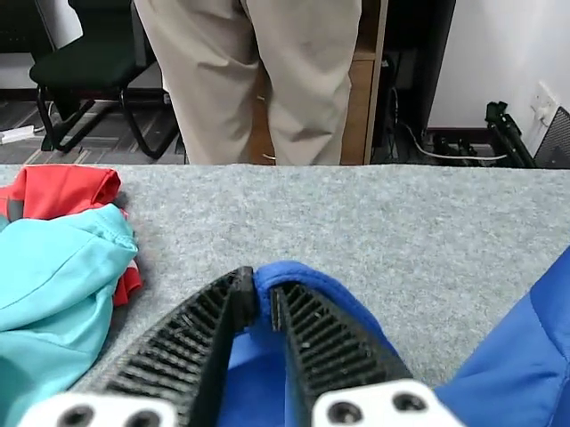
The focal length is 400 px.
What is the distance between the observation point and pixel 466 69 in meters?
1.136

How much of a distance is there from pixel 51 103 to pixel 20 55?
0.825ft

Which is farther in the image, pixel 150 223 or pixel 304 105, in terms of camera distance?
pixel 304 105

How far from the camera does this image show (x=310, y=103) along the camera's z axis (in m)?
0.654

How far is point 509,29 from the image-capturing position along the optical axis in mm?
1035

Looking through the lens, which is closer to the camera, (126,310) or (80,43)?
(126,310)

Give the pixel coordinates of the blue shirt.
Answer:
(281,269)

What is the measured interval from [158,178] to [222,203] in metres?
0.094

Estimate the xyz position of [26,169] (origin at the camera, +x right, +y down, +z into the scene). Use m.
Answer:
(-0.231, -0.037, 0.378)

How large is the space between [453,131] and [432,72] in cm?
19.9

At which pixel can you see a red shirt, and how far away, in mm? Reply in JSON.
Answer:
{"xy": [62, 190], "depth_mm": 369}

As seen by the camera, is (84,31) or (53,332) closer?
(53,332)

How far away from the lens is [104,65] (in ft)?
4.594

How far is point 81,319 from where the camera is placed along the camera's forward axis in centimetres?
30.0

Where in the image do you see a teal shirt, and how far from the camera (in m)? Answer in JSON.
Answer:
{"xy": [53, 294], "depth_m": 0.294}

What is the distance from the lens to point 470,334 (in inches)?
11.43

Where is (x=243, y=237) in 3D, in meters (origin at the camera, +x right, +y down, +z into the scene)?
(-0.029, 0.026, 0.385)

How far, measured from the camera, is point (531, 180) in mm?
406

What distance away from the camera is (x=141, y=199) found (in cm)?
44.1

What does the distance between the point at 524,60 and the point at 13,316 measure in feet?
3.961
